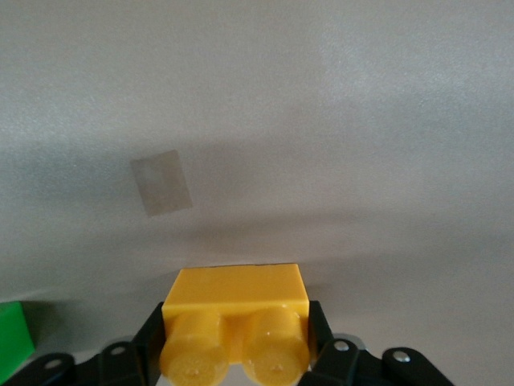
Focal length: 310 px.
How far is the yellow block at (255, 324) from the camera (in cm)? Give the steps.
Physical size ≈ 6.3 cm
Edges: (165, 324), (307, 324)
Apparent size = 307 - 165 = 142 px
Depth = focal length · physical size / apparent size = 310 · 6.3 / 142 = 13.8 cm
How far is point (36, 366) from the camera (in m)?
0.101
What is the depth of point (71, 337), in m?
0.177
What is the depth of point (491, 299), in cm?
18.2
